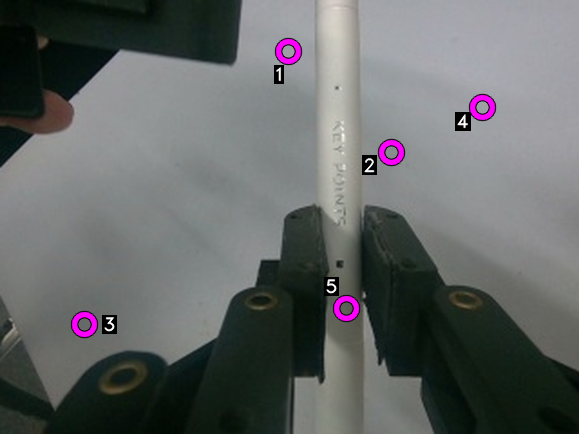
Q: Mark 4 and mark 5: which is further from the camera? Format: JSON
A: {"answer": "mark 4"}
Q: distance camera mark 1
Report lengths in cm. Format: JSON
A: {"answer_cm": 24.0}
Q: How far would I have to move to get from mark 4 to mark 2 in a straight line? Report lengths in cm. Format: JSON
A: {"answer_cm": 4.4}
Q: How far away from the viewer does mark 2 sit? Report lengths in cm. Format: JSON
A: {"answer_cm": 17.9}
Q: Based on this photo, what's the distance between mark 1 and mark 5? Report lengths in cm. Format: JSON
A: {"answer_cm": 19.1}
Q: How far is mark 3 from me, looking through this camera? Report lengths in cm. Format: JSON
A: {"answer_cm": 20.3}
